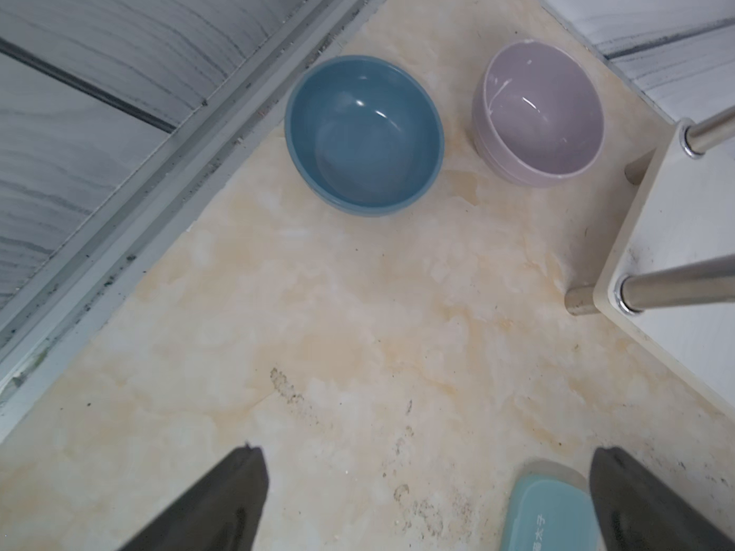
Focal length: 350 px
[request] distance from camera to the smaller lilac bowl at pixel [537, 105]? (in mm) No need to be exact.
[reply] Roughly 323 mm.
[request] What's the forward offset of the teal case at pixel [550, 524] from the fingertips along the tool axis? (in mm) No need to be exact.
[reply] Still 101 mm.
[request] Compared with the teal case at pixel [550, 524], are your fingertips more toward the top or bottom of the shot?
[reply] The fingertips are closer to the top edge than the teal case at pixel [550, 524].
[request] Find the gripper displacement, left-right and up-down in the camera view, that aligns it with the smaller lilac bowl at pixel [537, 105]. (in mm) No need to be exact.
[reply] 109 mm right and 58 mm up.
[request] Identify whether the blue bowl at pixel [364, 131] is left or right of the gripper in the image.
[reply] Easy: left.
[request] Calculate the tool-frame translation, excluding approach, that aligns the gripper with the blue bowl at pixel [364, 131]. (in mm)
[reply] The gripper should go 44 mm left and 42 mm up.
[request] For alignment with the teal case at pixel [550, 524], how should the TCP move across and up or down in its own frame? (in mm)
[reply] Aligning the claw with the teal case at pixel [550, 524] in the gripper frame takes 107 mm right and 221 mm down.
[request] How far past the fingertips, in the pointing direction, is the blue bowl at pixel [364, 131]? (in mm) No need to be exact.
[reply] 245 mm.
